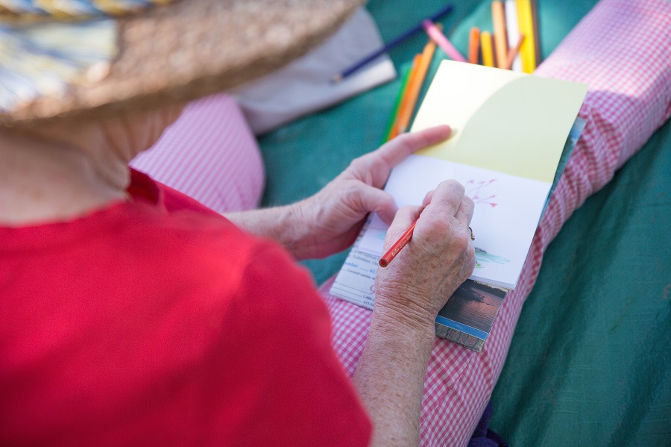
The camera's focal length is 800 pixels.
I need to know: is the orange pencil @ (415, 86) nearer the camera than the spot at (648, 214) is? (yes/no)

no

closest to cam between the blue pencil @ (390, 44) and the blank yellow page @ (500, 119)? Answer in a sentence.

The blank yellow page is closest.

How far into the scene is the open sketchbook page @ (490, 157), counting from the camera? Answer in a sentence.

That's 74.0 cm.

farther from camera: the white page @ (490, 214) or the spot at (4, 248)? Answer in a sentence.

The farther one is the white page @ (490, 214).

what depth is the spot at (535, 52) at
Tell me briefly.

Somewhere near 89.2 cm.

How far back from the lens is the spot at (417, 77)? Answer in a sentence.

The depth is 95.2 cm.

